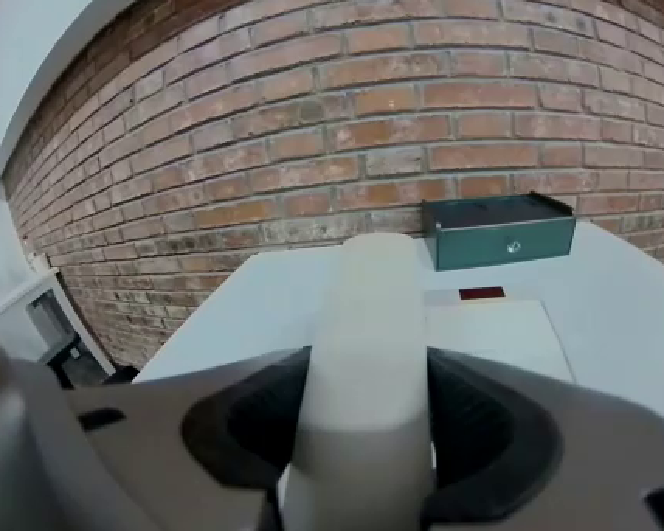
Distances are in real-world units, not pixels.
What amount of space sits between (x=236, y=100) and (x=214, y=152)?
0.124m

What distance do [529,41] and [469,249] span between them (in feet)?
1.434

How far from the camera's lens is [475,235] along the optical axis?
30.1 centimetres

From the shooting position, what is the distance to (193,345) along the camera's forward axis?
1.024ft

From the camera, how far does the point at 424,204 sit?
1.355 ft

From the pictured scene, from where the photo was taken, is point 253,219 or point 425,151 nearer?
point 425,151

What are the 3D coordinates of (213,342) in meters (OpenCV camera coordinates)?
(-0.165, 0.107, 0.312)

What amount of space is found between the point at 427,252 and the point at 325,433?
0.380m

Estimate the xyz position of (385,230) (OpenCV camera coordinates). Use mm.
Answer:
(111, -72, 473)

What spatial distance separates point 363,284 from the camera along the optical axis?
0.107 m

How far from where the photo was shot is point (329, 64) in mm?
337

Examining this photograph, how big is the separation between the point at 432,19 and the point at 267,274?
574 millimetres

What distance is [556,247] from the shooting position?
277mm

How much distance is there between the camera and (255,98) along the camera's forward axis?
39.3 cm

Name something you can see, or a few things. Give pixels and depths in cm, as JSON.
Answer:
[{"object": "cream handset", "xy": [370, 336], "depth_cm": 8.9}]

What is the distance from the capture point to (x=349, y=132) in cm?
39.3

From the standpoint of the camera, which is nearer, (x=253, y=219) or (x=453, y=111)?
(x=453, y=111)
